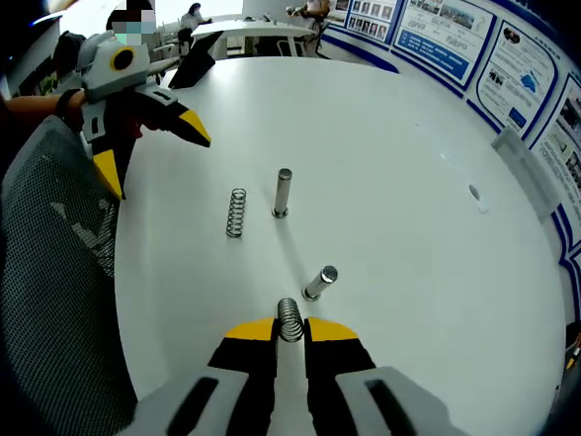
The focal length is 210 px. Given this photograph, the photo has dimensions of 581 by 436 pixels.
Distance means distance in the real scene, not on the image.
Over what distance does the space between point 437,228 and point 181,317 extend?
0.321 meters

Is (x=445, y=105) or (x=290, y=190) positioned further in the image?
(x=445, y=105)

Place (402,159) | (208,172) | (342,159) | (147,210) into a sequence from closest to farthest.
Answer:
1. (147,210)
2. (208,172)
3. (342,159)
4. (402,159)

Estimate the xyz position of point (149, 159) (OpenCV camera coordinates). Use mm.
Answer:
(-205, -85, 245)

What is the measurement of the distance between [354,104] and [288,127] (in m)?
0.200

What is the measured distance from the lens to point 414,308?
0.177m

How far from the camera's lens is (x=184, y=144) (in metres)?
0.265

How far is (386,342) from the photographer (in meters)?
0.157

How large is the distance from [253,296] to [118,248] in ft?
0.535

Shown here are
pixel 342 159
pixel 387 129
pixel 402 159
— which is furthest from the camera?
pixel 387 129

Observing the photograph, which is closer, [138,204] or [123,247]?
[123,247]

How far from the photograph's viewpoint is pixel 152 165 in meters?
0.239

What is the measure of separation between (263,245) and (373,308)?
0.123 metres

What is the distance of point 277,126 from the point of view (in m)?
0.309

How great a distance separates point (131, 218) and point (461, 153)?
0.687 meters

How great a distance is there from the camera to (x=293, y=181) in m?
0.248

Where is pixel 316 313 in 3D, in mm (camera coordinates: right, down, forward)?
(23, 84, 168)

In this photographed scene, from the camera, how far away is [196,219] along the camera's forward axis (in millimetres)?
204

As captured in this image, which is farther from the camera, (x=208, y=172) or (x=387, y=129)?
(x=387, y=129)

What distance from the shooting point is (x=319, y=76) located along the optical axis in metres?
0.478

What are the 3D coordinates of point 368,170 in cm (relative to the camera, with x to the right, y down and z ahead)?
(11.0, -6.8, 27.7)

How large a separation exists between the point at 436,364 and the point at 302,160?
0.302m

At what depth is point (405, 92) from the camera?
55.8 cm
